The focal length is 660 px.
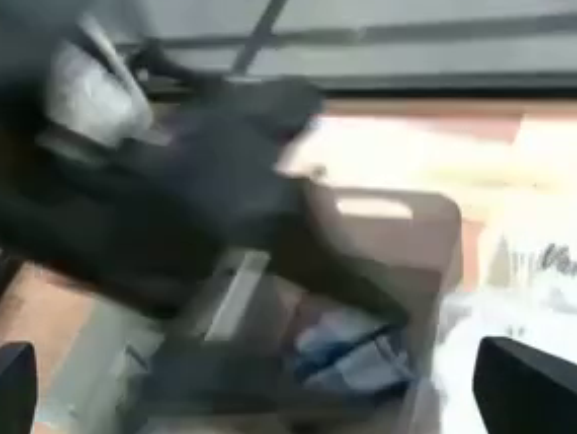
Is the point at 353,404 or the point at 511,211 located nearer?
the point at 353,404

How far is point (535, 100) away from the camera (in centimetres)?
59.1

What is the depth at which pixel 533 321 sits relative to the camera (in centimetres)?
41.9

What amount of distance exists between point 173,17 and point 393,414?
239.1 cm

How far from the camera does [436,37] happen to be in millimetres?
2113

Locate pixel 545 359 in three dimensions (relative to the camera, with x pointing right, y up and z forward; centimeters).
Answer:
(3.7, -2.1, 10.0)

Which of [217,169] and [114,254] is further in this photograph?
[114,254]

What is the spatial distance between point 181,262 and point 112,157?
0.156 feet

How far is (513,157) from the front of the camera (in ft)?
1.846

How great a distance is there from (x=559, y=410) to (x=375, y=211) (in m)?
0.405

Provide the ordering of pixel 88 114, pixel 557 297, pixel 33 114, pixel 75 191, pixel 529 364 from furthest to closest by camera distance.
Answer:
1. pixel 557 297
2. pixel 75 191
3. pixel 88 114
4. pixel 33 114
5. pixel 529 364

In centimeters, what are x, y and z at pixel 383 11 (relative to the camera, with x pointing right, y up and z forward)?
(30.1, 67.0, 227.2)

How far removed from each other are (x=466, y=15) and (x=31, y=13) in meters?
2.097

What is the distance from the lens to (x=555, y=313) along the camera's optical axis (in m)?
0.414

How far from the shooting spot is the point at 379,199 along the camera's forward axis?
19.07 inches

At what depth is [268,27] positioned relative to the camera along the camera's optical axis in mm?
2414

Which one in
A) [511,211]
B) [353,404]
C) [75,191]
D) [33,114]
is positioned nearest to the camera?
[33,114]

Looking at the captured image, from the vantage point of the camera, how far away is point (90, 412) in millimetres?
520

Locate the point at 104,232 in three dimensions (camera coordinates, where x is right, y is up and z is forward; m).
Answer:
(-0.070, -0.006, 0.244)

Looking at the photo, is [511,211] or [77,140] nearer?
[77,140]

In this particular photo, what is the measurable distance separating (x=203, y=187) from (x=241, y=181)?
0.044 ft

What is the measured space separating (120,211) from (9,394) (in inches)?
6.27

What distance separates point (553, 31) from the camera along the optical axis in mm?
1970
